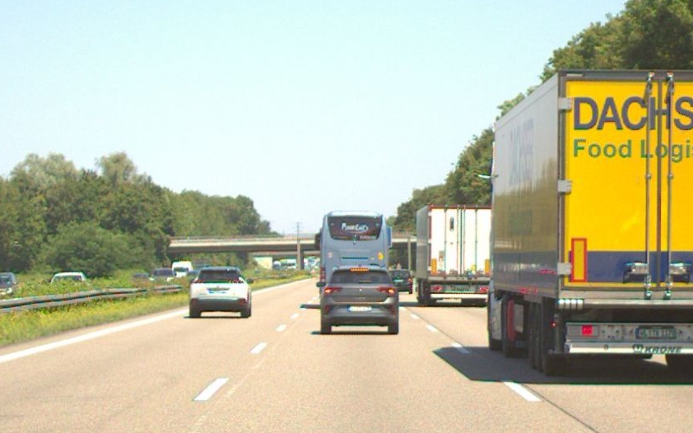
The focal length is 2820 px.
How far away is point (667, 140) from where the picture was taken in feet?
114

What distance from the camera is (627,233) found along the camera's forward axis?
1363 inches

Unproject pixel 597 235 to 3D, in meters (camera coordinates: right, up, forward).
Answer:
(3.05, -0.22, 34.23)

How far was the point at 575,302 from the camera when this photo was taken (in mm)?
37166

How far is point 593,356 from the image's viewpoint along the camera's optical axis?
3741 cm

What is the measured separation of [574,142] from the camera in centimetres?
3709

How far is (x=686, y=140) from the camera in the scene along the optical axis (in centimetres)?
3465

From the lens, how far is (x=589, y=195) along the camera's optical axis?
34.5 meters

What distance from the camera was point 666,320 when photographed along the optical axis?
130 feet

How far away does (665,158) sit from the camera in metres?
34.7
